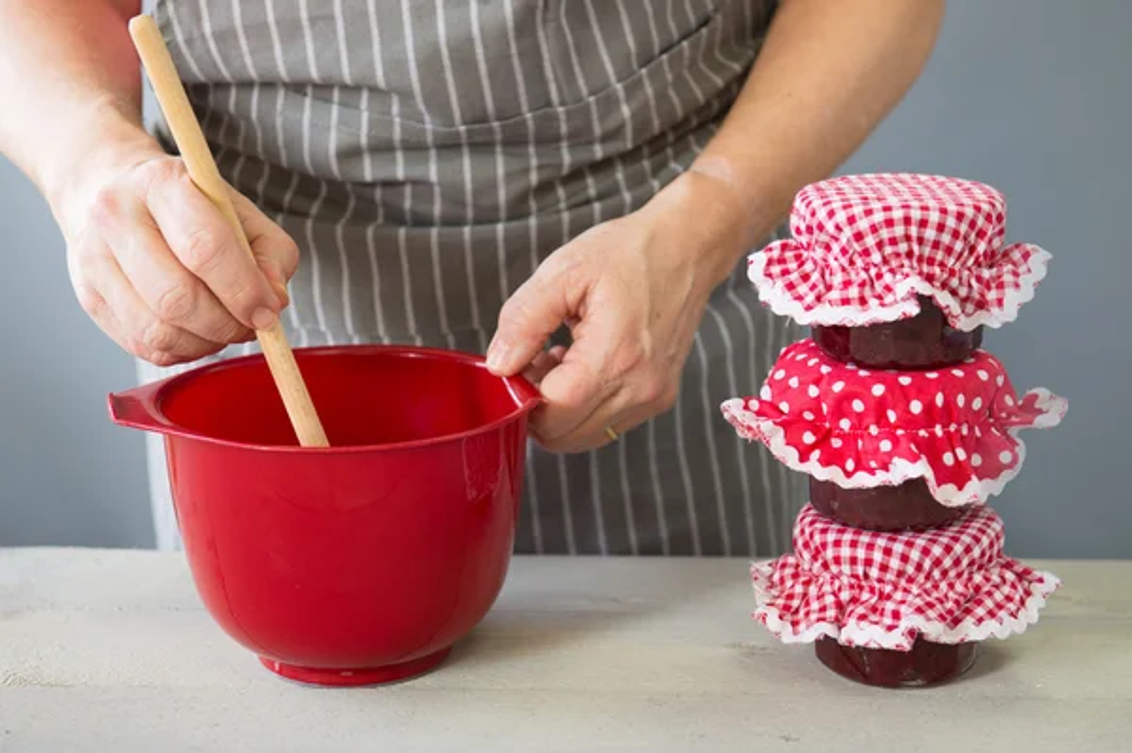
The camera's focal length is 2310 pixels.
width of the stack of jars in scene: 15.6 cm.
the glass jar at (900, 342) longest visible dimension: 7.9 cm.
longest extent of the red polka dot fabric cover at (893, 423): 15.8 cm.
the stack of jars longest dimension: 24.4 cm.
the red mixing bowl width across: 20.0 cm.
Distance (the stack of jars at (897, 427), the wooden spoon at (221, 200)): 34.7 cm.
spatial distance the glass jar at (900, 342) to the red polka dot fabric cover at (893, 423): 3.9 cm.
